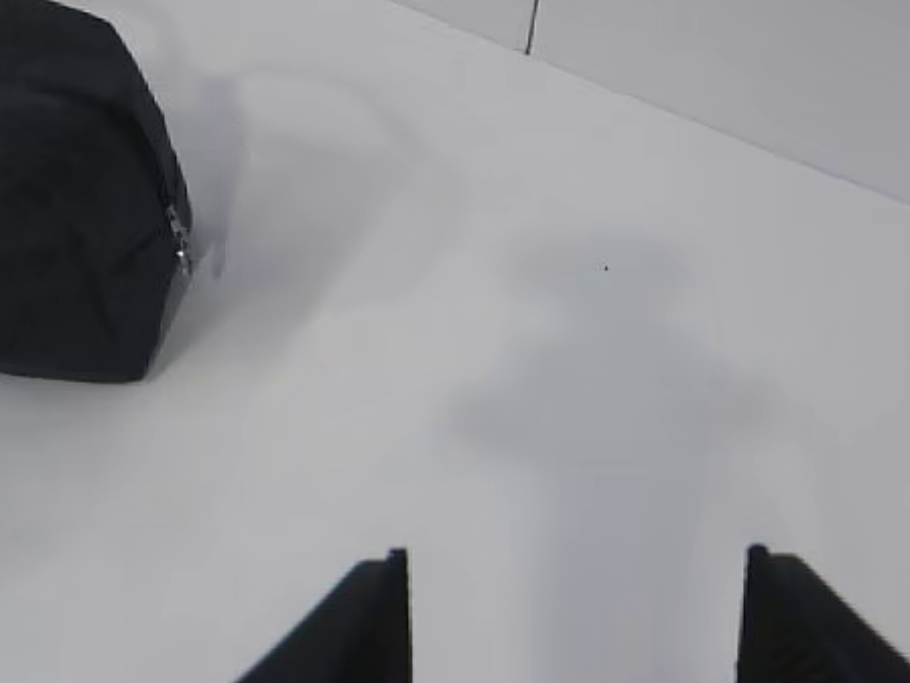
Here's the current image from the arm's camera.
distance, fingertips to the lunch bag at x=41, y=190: 45.0 centimetres
